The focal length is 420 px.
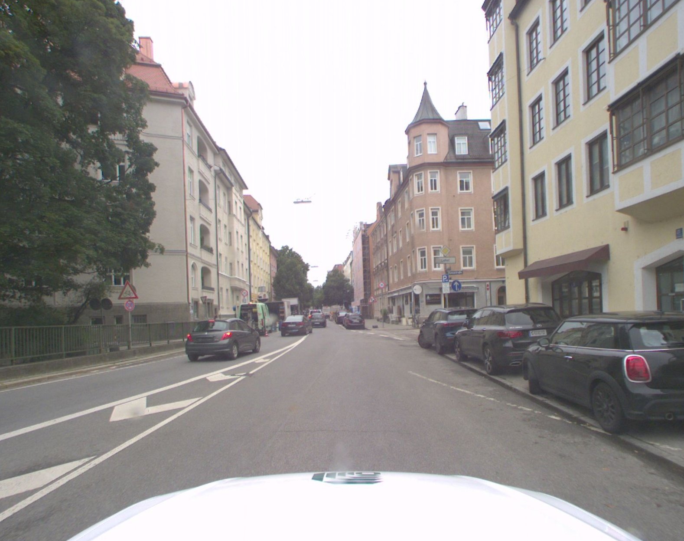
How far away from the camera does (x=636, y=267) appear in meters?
12.6

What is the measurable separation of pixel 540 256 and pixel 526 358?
38.3 feet

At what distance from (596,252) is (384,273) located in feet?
148

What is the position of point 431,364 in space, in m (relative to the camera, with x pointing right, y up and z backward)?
(2.58, -2.71, -11.94)

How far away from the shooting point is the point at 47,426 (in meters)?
5.83

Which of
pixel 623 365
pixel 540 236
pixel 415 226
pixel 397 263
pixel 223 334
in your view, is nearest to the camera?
pixel 623 365

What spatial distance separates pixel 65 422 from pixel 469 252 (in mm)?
36004

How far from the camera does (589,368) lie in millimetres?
5336

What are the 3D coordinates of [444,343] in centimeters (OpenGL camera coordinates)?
(359, -256, -1464)

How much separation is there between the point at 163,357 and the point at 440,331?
11.2 meters

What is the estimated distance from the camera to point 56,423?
233 inches

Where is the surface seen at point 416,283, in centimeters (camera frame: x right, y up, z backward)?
(667, -128, -3776)

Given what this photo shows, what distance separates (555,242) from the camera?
17.1 meters

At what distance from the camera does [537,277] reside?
60.7 feet

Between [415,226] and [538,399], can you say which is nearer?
[538,399]

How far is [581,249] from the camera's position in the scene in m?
15.3

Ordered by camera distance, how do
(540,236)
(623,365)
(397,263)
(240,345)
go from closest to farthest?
(623,365)
(240,345)
(540,236)
(397,263)

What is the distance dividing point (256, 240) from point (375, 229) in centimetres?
1999

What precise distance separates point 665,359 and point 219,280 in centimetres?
4222

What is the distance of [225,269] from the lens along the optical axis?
4660cm

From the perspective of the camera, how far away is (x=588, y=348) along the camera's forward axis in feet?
18.7

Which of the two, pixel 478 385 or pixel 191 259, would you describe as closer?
pixel 478 385

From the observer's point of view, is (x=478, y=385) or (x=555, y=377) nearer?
(x=555, y=377)
